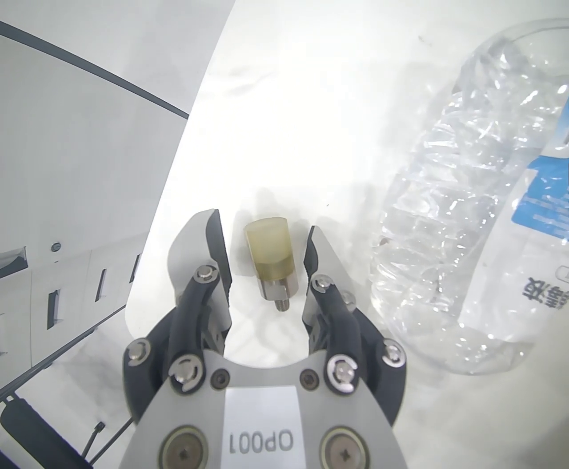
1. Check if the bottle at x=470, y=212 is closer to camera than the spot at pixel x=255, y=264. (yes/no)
Yes
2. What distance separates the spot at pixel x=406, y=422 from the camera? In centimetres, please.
15 cm
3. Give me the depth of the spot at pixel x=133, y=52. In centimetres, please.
73 cm
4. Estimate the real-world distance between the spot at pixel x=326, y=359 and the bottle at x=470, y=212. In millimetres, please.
80 mm
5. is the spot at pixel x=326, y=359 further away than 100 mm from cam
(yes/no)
No
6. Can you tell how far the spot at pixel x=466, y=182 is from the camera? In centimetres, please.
8 cm
